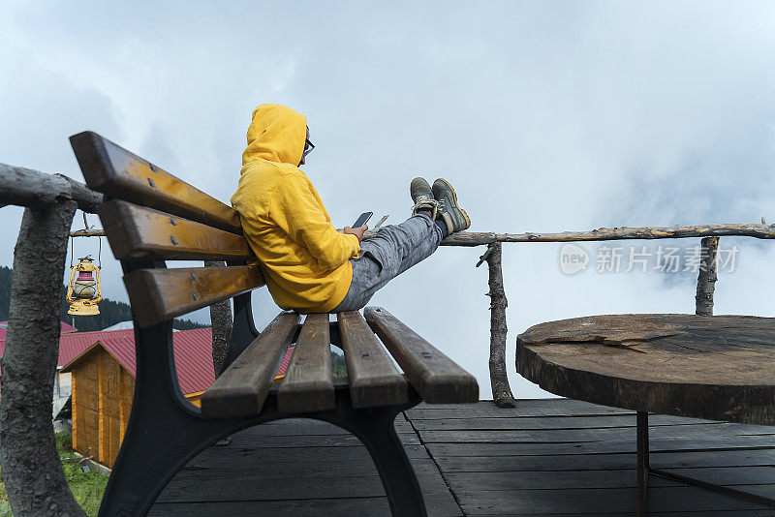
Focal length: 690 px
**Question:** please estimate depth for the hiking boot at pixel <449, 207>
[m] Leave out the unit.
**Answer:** 3.12

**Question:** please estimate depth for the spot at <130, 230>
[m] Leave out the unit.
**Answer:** 1.49

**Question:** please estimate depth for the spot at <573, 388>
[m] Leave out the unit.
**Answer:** 1.68

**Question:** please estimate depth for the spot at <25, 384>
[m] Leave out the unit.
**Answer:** 1.86

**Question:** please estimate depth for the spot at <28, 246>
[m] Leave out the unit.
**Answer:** 1.87

